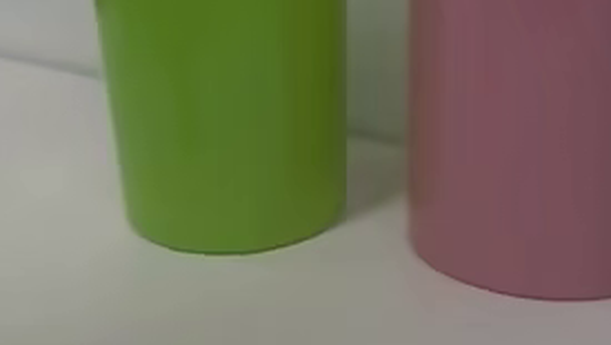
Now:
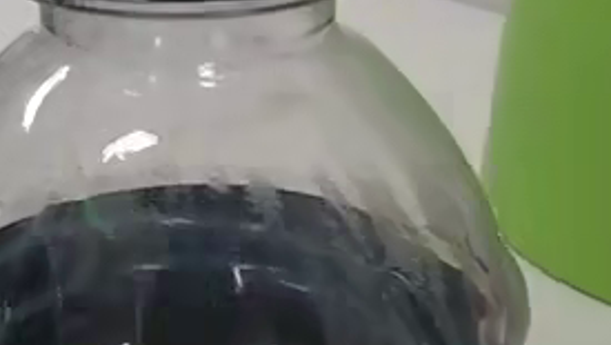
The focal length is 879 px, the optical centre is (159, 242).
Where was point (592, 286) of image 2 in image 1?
[161, 241]
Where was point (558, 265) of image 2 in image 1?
[147, 234]
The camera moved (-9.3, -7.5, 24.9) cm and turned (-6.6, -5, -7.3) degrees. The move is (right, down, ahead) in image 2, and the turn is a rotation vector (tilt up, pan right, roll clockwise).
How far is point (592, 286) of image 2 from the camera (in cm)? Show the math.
Same point in image 1: (161, 241)
Lens distortion: small
Without the rotation = (161, 241) rotated by (6.6, 5, 7.3) degrees = (245, 144)
Shift in x = 245 - 592 = -347 px
Pixels from centre = 245 - 159 = 86 px
Depth = (focal length * move right - pixels from centre * move ahead) / shift = (879 * (-9.3) - 86 * 24.9) / (-347) = (-8174.7 - 2141.4) / (-347) = -10316.1 / (-347) = 29.7 cm
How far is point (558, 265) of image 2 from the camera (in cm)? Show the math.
Same point in image 1: (147, 234)
Lens distortion: small
Without the rotation = (147, 234) rotated by (6.6, 5, 7.3) degrees = (232, 136)
Shift in x = 232 - 558 = -326 px
Pixels from centre = 232 - 159 = 73 px
Depth = (focal length * move right - pixels from centre * move ahead) / shift = (879 * (-9.3) - 73 * 24.9) / (-326) = (-8174.7 - 1817.7) / (-326) = -9992.4 / (-326) = 30.7 cm
